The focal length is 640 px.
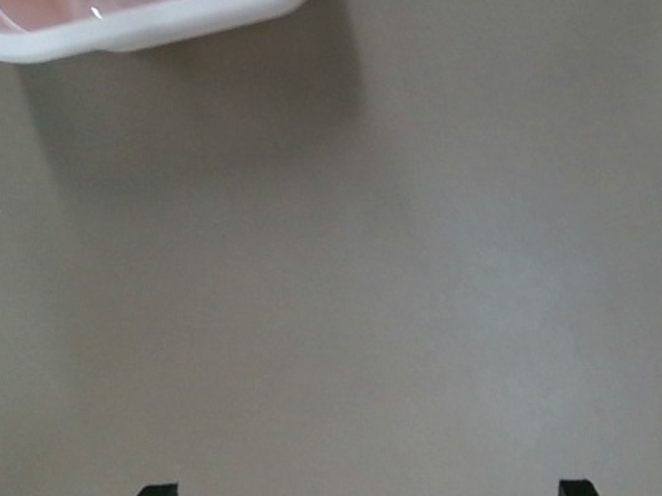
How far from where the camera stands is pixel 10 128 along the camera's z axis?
52.6 cm

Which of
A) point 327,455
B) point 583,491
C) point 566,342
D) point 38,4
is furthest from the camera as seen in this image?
point 327,455

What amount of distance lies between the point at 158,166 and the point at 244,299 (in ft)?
0.401

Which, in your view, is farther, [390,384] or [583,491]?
[390,384]

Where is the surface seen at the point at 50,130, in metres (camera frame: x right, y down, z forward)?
(-0.213, -0.090, 0.523)

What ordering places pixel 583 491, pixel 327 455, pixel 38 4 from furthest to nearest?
pixel 327 455, pixel 38 4, pixel 583 491

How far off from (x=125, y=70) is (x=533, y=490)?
46.7 centimetres

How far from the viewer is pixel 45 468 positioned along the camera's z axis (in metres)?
0.565

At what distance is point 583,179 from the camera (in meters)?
0.479

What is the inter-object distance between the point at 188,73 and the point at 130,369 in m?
0.240

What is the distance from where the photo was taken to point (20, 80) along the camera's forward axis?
1.704 ft

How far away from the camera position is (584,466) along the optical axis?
1.670 feet

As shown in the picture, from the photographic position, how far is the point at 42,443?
56.2cm

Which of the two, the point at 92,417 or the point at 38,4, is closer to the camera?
the point at 38,4

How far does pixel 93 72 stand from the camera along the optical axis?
1.679 ft

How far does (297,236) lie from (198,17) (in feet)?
0.649

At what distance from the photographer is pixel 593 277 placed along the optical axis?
488 mm

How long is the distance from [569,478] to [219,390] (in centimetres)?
29.9

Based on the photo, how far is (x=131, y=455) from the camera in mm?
554

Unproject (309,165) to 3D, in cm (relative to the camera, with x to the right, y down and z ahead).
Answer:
(-1.5, -6.4, 50.3)

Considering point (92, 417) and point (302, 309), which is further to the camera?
point (92, 417)

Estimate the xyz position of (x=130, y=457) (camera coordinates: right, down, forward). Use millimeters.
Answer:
(-165, 175, 555)
